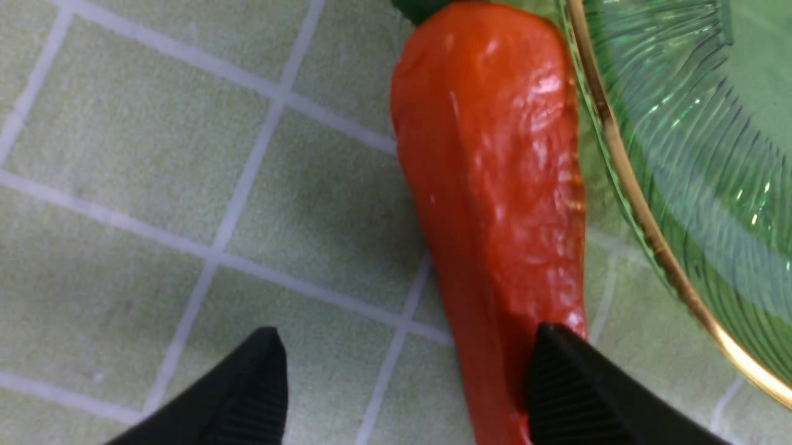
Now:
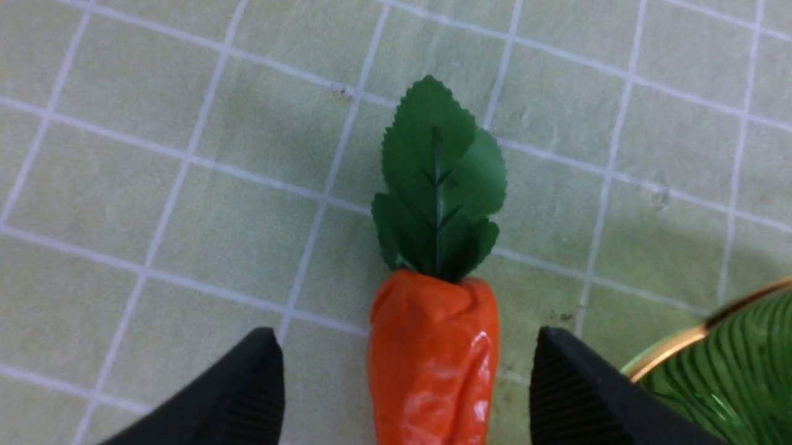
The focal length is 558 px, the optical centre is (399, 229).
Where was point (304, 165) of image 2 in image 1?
out of view
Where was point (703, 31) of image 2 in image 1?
out of view
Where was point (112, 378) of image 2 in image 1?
out of view
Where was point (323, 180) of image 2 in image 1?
out of view
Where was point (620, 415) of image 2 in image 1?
on the gripper
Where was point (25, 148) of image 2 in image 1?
out of view
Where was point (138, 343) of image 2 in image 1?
out of view
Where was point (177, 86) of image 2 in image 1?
out of view
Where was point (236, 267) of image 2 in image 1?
out of view
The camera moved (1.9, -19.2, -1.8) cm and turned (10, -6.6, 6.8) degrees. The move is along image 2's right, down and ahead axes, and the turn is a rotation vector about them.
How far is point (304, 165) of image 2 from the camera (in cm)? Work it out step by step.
Match in image 1: out of view, so can't triangulate
Depth by eye ≈ 19.1 cm
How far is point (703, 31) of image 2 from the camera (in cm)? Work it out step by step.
Match in image 1: out of view, so can't triangulate
Depth by eye ≈ 21.9 cm
